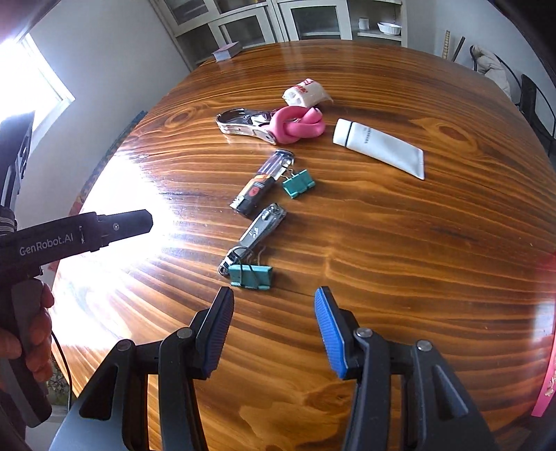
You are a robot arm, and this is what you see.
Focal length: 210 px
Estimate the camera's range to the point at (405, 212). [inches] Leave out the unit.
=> 6.3
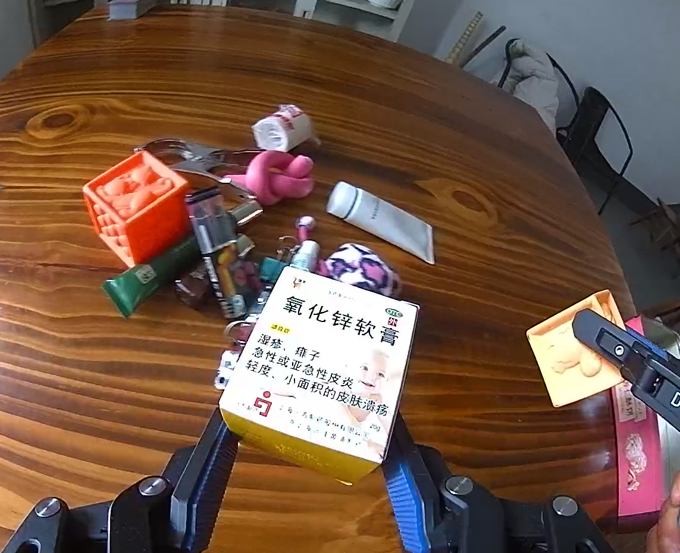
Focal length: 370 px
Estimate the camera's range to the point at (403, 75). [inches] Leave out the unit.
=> 20.8
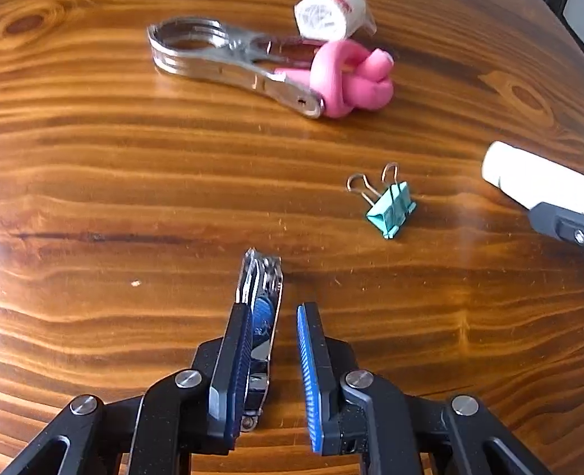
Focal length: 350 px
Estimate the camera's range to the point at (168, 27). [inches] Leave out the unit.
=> 6.8
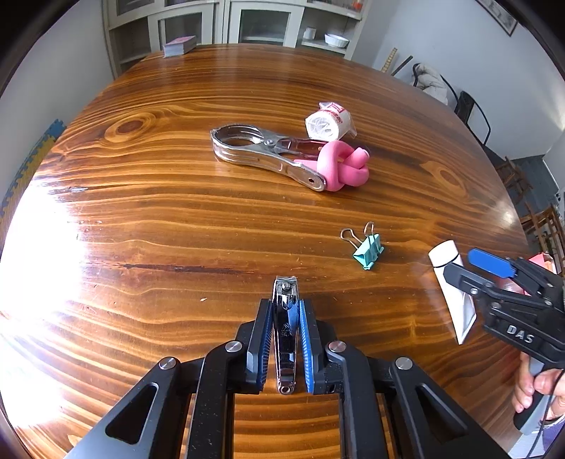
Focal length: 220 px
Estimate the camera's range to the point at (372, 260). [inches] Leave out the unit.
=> 6.3
